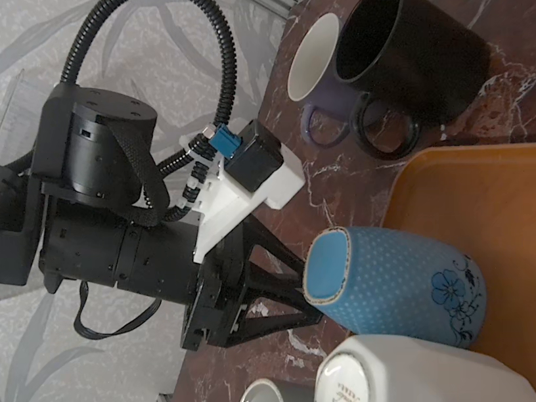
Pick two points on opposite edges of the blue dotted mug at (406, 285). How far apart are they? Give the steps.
True span ~ 12.2 cm
Endpoints: (304, 272), (486, 296)
Span in the image = sqrt((486 - 304)**2 + (296 - 272)**2) = 184 px
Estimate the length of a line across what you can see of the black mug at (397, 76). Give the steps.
True span ~ 12.0 cm
Endpoints: (340, 35), (455, 117)
Span in the image = sqrt((455 - 340)**2 + (117 - 35)**2) = 141 px
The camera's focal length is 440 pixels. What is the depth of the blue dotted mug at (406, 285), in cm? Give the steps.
Depth = focal length * true span / span in the image = 440 * 12.2 / 184 = 29.2 cm
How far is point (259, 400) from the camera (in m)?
0.305
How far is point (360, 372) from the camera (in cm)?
23.1
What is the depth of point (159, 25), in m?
0.784
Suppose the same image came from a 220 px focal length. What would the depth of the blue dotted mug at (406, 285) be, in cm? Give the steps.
Depth = focal length * true span / span in the image = 220 * 12.2 / 184 = 14.6 cm
